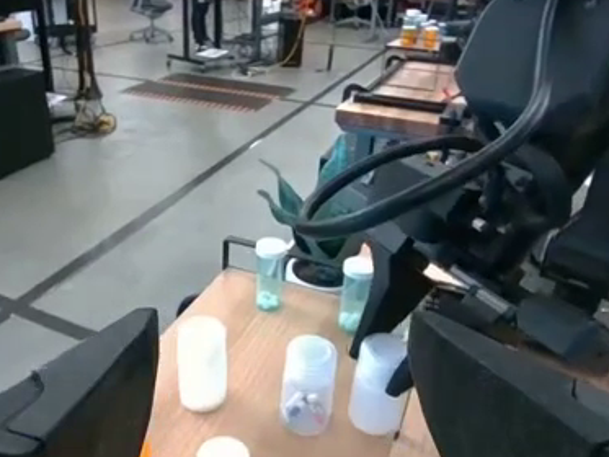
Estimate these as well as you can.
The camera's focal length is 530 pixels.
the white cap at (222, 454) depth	0.26 m
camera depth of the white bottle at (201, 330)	0.36 m
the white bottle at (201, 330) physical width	0.03 m
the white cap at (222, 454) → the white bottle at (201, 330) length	0.10 m
